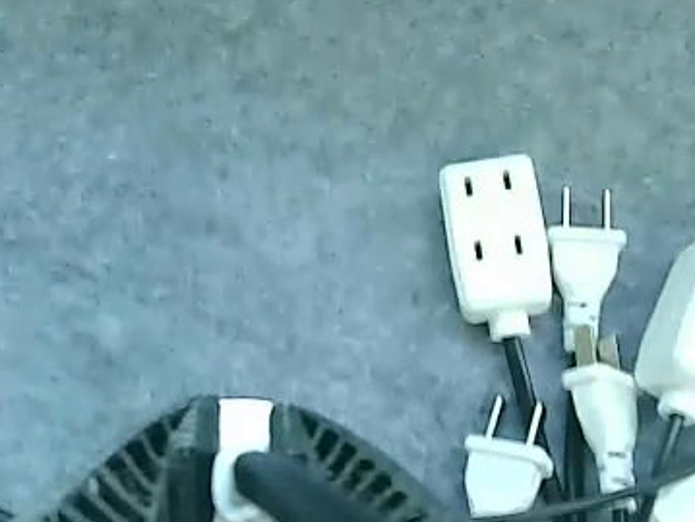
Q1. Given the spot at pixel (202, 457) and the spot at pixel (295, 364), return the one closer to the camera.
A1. The spot at pixel (202, 457)

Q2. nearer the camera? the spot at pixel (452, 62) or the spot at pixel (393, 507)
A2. The spot at pixel (393, 507)

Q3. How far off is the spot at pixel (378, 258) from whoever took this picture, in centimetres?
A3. Approx. 29.2 centimetres

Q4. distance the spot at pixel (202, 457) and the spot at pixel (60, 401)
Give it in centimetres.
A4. Approx. 19.3 centimetres

